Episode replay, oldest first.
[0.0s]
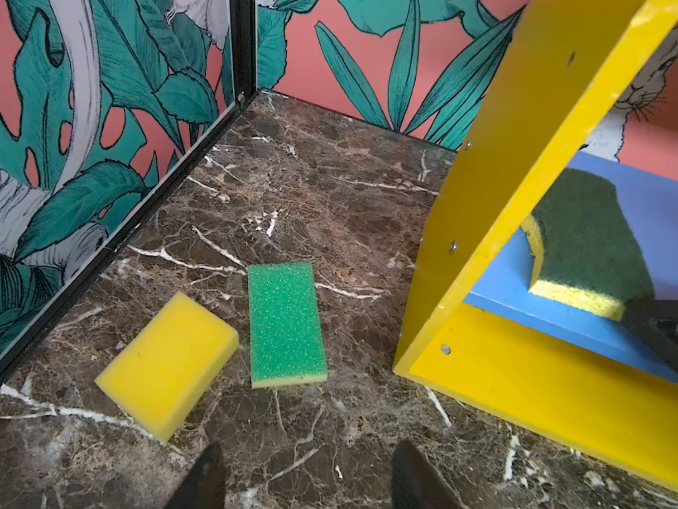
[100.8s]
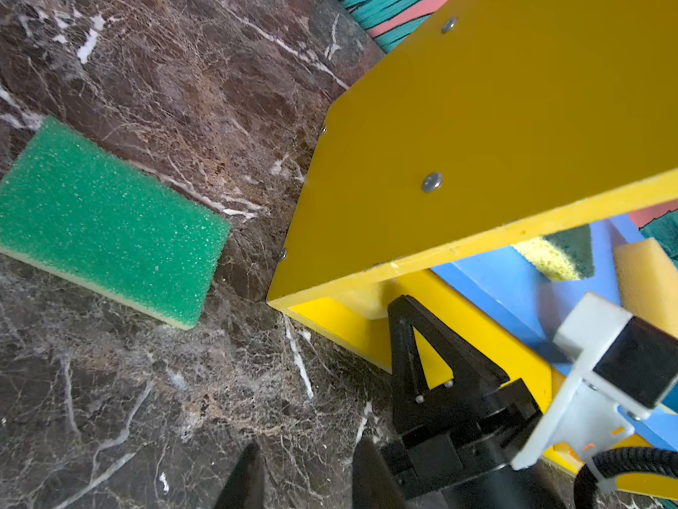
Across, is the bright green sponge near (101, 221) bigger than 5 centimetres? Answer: Yes.
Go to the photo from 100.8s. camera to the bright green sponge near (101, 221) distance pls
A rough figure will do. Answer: 20 centimetres.
